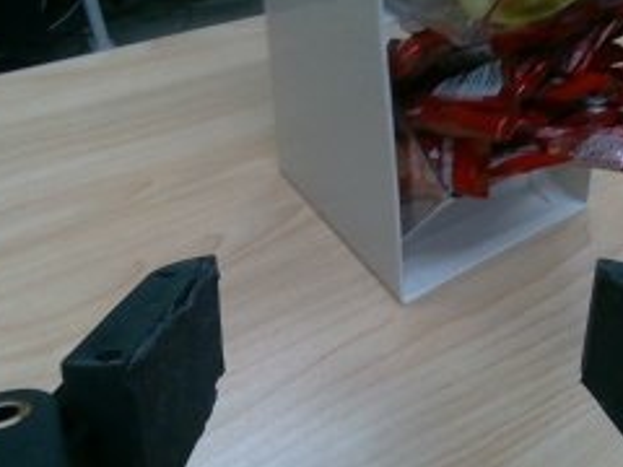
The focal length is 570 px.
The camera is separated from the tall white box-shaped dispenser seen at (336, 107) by 258 mm.
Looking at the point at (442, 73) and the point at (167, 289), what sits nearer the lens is the point at (167, 289).
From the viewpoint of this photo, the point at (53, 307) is 277 mm away.
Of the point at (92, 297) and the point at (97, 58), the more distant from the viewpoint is the point at (97, 58).
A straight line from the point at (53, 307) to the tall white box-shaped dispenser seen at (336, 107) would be 165 mm long.
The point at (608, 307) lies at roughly 89 mm from the camera.
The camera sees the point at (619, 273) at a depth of 88 mm.
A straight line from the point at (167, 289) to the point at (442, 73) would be 163 mm long.
